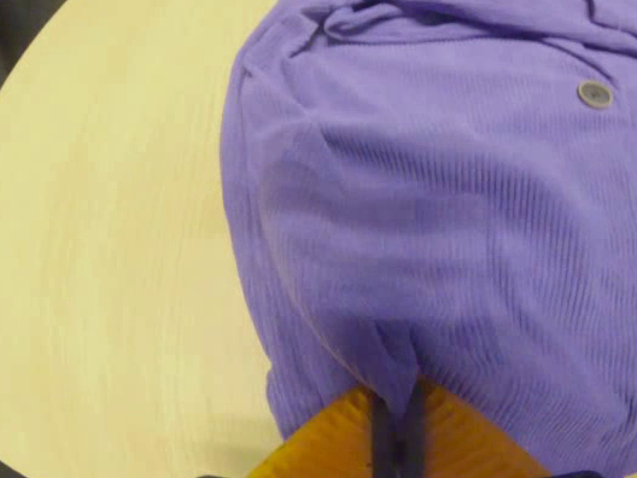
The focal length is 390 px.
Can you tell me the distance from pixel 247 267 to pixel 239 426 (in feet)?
0.297

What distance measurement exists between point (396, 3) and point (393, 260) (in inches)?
7.32

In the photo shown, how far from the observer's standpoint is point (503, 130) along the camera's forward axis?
178mm

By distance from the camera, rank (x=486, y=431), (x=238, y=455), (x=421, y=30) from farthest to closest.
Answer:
(x=421, y=30), (x=238, y=455), (x=486, y=431)

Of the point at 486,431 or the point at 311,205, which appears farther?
the point at 311,205

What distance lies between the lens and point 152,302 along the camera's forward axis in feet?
0.637

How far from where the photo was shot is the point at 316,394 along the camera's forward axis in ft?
0.498

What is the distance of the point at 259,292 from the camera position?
178mm

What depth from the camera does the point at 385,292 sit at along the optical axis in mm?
158

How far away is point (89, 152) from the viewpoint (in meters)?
0.237

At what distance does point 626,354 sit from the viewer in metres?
0.133

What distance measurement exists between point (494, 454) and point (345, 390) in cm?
6.9

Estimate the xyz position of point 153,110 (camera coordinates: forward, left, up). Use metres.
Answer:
(0.236, 0.118, 0.096)

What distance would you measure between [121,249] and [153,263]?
0.090ft

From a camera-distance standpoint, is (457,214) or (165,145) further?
(165,145)

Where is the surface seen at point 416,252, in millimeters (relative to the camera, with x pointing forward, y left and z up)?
(164, -43, -7)

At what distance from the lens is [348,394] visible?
0.138 metres
